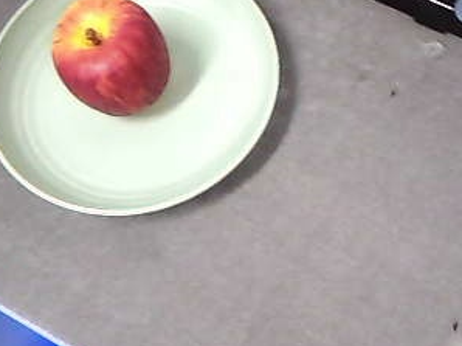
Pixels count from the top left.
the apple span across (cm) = 7
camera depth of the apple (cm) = 42
